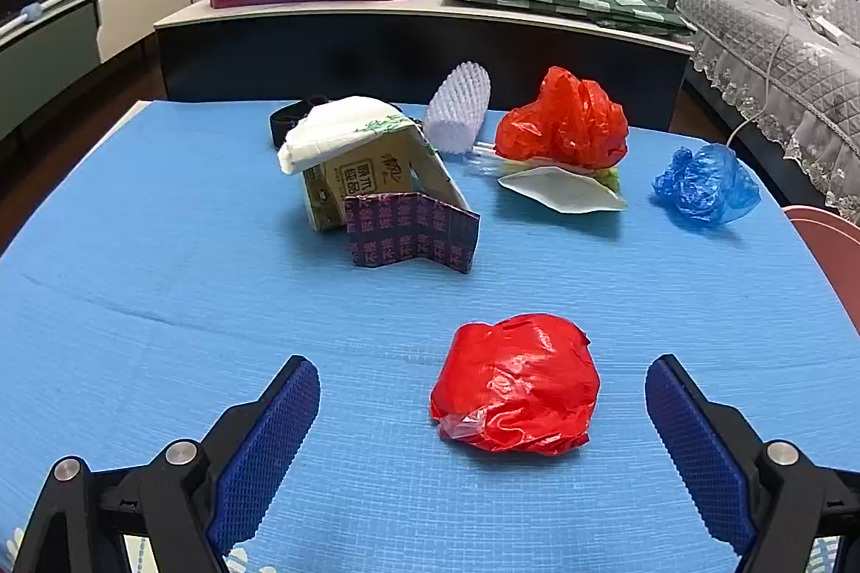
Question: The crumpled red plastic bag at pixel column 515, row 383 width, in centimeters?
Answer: 7.5 cm

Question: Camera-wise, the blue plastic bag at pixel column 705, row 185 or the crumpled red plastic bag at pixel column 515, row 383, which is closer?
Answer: The crumpled red plastic bag

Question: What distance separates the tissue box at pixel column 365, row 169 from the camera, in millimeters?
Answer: 283 mm

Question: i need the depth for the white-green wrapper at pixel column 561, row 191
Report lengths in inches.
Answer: 11.9 in

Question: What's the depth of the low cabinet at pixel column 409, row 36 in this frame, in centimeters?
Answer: 39.7 cm

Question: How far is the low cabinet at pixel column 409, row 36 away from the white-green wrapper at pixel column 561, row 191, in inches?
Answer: 8.7 in

